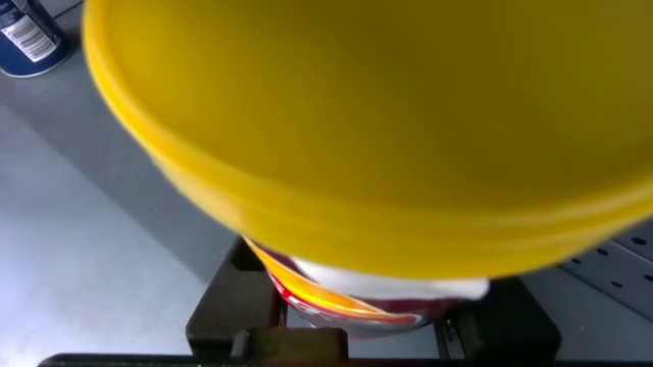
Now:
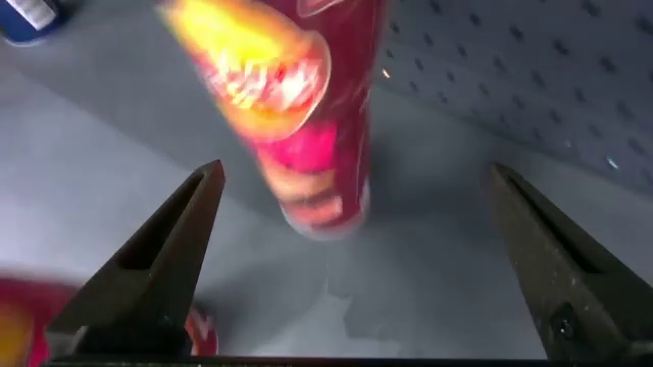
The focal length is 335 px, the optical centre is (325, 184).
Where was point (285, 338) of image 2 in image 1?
out of view
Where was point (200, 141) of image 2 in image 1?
[192, 216]
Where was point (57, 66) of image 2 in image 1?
[53, 105]
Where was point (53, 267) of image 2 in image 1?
out of view
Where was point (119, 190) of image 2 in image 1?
[91, 266]
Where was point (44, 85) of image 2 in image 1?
[34, 125]
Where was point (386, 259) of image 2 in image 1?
out of view
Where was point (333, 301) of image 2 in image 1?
out of view
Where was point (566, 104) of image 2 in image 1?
[626, 246]
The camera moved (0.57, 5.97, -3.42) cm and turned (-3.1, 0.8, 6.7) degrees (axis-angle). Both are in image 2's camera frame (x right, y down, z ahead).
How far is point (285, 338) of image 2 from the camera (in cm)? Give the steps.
In image 1: out of view, so can't triangulate
Depth: about 21.4 cm
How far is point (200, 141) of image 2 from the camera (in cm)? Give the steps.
In image 1: (192, 216)
Lens distortion: small
Without the rotation = (192, 216) rotated by (3.1, -0.8, -6.7) degrees = (191, 214)
Shift in y = 214 - 141 = 73 px
Pixels from centre = 214 - 184 = 30 px
Depth = (focal length * move down - pixels from centre * move ahead) / shift = (335 * 5.97 - 30 * (-3.42)) / 73 = (1999.95 - (-102.6)) / 73 = 2102.55 / 73 = 28.8 cm
